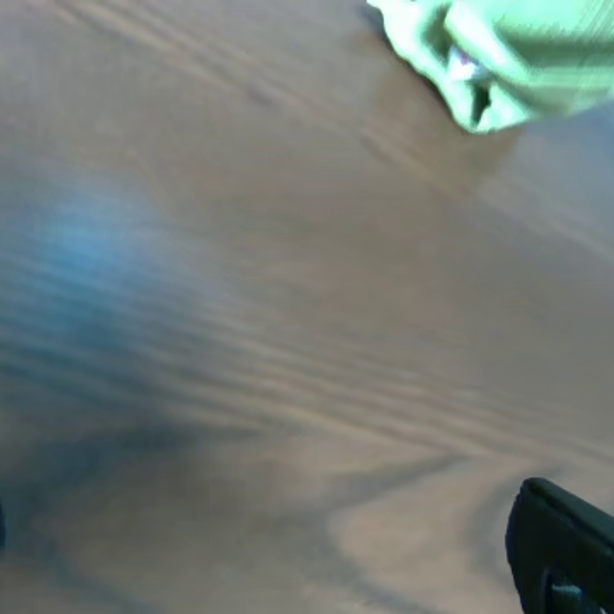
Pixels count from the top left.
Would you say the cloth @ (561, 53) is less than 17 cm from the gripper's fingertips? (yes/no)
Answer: no
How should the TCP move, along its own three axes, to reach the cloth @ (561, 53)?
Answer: 19.6 cm right, 6.4 cm up, 31.0 cm forward
